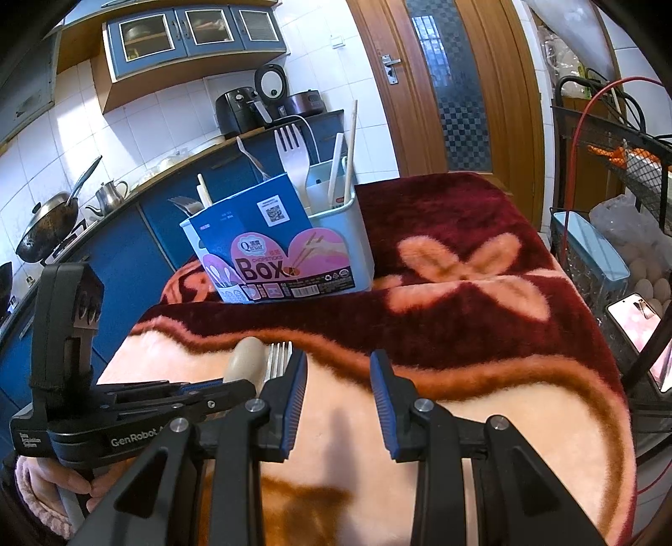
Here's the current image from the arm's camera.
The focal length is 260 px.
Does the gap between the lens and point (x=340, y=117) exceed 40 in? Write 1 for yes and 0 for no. 1
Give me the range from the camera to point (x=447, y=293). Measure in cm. 19.9 cm or so.
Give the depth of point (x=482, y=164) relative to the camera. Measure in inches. Approximately 43.1 in.
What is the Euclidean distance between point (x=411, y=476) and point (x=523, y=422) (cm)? The distance is about 7.1 cm.
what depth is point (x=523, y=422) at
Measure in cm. Somewhere near 10.4 cm.
